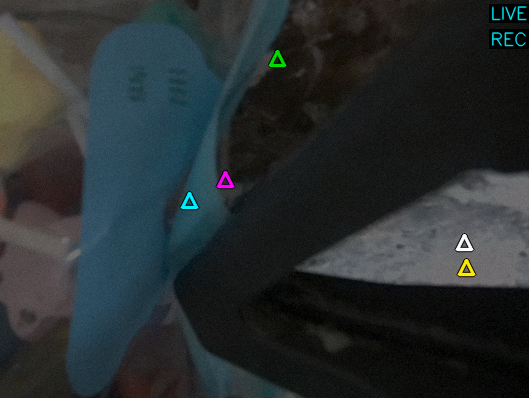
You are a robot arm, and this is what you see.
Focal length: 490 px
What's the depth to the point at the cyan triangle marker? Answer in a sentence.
The distance between the lens and the point at the cyan triangle marker is 80 mm.
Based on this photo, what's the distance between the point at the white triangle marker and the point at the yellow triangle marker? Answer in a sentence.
The point at the yellow triangle marker lies at a distance from the point at the white triangle marker of about 5 mm.
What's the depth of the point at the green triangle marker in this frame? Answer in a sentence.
The estimated depth of the point at the green triangle marker from the camera is 104 mm.
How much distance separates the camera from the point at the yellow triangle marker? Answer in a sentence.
Relative to the camera, the point at the yellow triangle marker sits at a depth of 118 mm.
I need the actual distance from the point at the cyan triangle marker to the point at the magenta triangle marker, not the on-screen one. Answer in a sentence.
The actual distance between the point at the cyan triangle marker and the point at the magenta triangle marker is close to 27 mm.
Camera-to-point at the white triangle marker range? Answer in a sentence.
The range from the camera to the point at the white triangle marker is 117 mm.
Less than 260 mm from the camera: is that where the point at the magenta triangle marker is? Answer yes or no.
yes
